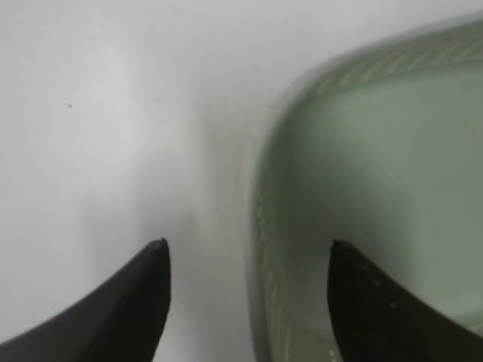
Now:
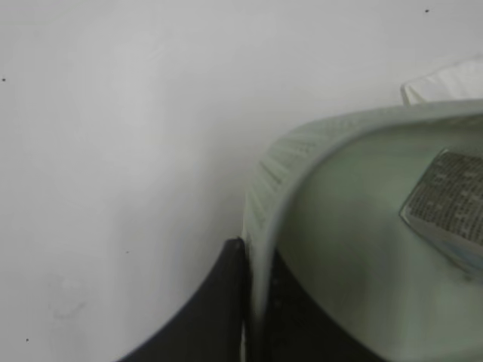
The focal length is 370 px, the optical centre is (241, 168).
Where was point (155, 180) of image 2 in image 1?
out of view
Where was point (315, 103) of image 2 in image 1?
out of view
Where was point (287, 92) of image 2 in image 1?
out of view
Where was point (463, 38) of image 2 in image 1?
out of view
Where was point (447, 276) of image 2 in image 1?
out of view
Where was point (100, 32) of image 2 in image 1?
out of view
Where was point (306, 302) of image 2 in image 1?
on the gripper
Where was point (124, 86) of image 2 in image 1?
out of view
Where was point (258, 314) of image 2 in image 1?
on the gripper
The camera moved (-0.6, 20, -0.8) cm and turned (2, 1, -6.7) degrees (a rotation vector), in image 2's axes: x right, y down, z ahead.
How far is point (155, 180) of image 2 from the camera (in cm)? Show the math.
Match in image 1: out of view, so can't triangulate
Estimated depth ≈ 18.7 cm
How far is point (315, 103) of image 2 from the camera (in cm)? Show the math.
Match in image 1: out of view, so can't triangulate
Estimated depth ≈ 19.1 cm
